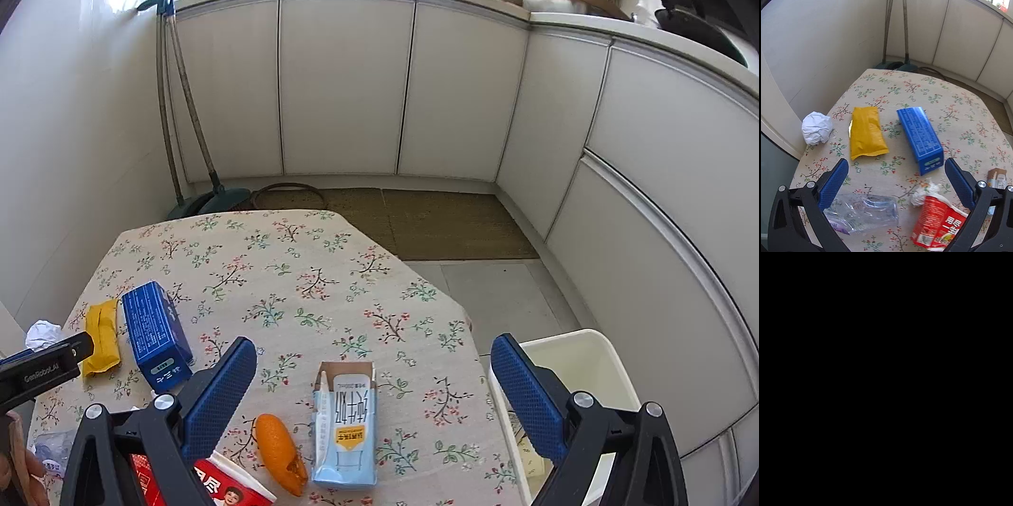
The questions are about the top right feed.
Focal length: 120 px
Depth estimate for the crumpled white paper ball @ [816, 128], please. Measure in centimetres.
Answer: 20.8 cm or so.
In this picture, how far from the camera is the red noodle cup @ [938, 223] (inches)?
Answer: It's about 4.6 in away.
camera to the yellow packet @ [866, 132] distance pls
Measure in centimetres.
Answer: About 24.1 cm from the camera.
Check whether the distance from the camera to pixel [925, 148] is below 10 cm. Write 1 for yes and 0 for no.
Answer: 0
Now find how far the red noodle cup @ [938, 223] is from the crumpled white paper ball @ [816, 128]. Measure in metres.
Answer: Best guess: 0.265 m.
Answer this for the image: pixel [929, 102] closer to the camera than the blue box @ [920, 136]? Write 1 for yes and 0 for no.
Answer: 0
